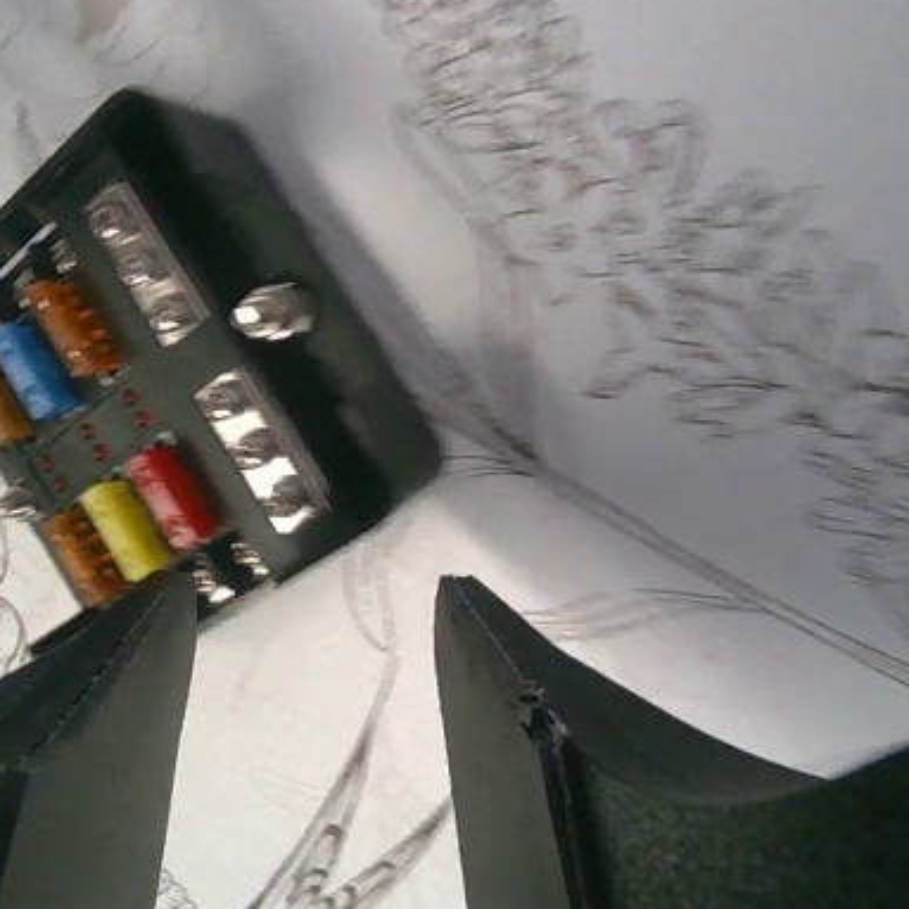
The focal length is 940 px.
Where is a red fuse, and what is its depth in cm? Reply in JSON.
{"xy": [160, 475], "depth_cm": 16.9}
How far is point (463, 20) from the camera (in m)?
0.164
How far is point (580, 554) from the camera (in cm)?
17.5
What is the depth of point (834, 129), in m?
0.146
